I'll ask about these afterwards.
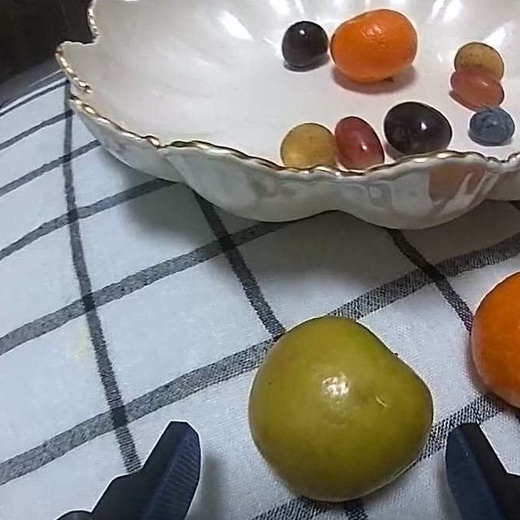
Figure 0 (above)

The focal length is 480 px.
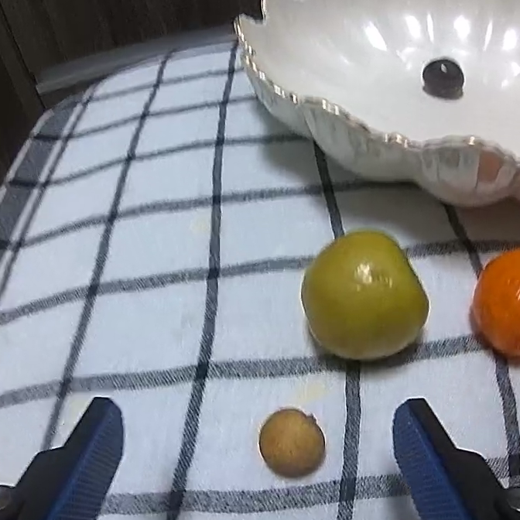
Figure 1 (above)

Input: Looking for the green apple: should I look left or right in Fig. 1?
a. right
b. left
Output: a
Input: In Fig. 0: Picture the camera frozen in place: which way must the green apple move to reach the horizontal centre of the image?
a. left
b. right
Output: a
